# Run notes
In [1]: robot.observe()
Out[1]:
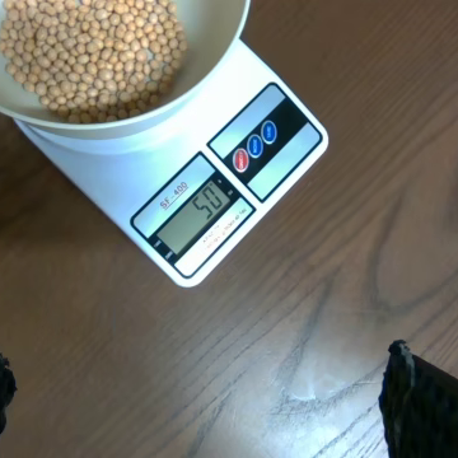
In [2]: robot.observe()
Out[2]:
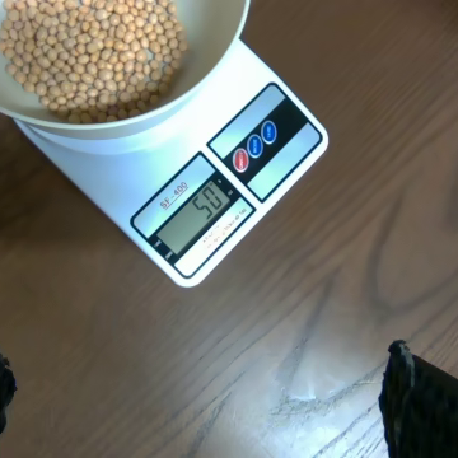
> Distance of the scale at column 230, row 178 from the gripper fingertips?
approx. 19.8 centimeters
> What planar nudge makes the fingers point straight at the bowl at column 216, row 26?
right: 1.0 centimeters, up: 7.3 centimeters
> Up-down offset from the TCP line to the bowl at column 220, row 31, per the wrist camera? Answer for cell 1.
up: 7.1 centimeters
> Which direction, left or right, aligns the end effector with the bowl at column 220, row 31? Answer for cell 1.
right
